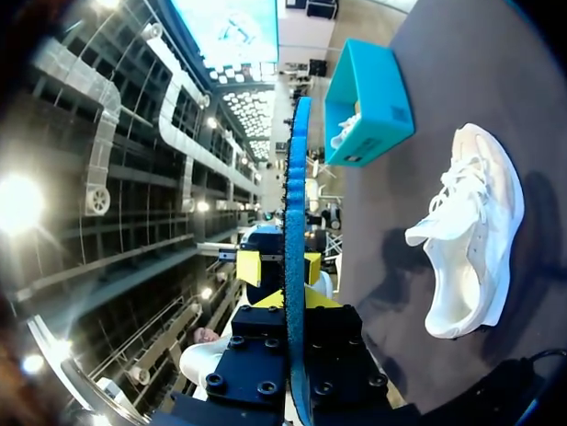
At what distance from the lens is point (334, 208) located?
346.8 centimetres

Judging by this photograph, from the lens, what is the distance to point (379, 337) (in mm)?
443

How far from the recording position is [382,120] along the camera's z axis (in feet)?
1.109

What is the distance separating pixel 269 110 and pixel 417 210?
7302 millimetres

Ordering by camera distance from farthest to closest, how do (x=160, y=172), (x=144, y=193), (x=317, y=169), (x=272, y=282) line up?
1. (x=160, y=172)
2. (x=144, y=193)
3. (x=317, y=169)
4. (x=272, y=282)

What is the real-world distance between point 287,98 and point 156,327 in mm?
8494

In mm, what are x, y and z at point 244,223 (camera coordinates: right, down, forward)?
(-1541, 399, 7620)

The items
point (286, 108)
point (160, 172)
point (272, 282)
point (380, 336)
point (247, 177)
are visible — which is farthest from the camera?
point (247, 177)

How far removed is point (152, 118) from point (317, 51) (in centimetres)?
499.3

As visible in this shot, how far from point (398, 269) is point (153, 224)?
19.281 ft

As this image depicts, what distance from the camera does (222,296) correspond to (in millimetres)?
7068

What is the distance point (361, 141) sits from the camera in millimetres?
448

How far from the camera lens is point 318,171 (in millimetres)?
3963

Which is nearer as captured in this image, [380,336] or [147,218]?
[380,336]

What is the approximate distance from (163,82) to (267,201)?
5.541 meters

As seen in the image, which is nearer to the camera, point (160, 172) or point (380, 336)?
point (380, 336)

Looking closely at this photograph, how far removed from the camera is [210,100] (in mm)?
6304

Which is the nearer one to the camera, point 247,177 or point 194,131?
point 194,131

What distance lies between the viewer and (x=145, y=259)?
426.4 centimetres

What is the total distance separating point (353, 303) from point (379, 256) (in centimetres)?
30.7

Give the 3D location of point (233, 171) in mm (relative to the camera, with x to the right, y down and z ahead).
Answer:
(-2000, -1652, 7476)

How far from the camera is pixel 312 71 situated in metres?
4.502

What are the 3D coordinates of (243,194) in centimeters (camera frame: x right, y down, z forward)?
(-158.1, -73.3, 761.2)
